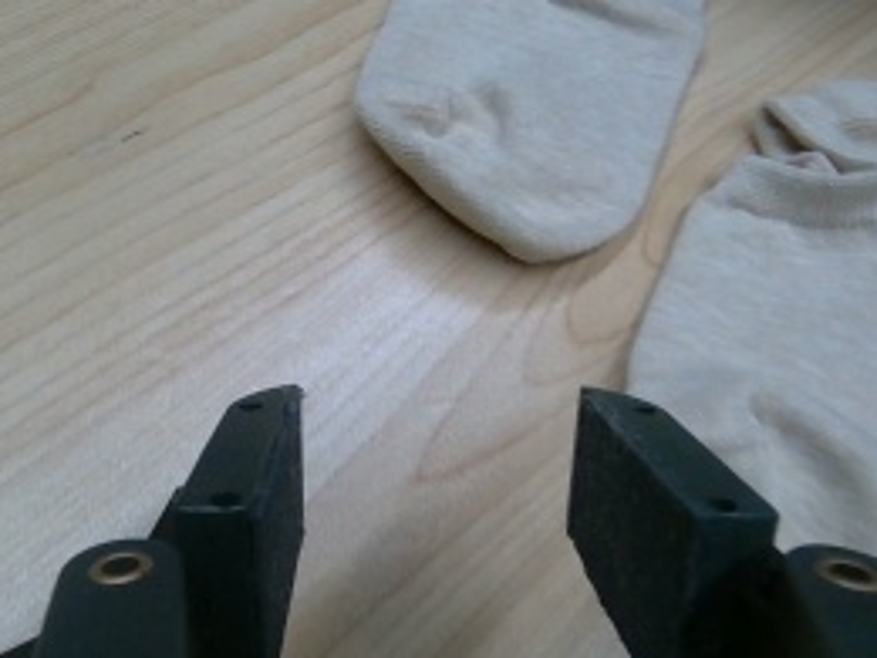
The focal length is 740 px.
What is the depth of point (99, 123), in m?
0.175
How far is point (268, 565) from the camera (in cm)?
7.7
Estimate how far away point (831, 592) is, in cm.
6.3
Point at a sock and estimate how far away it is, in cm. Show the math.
Pixel: (517, 92)
Opposite edges: (369, 131), (666, 131)
Span in the image = 666 - 369 = 297 px
Physical span ≈ 7.7 cm
Distance from the camera = focal length · physical span / span in the image = 740 · 7.7 / 297 = 19.2 cm
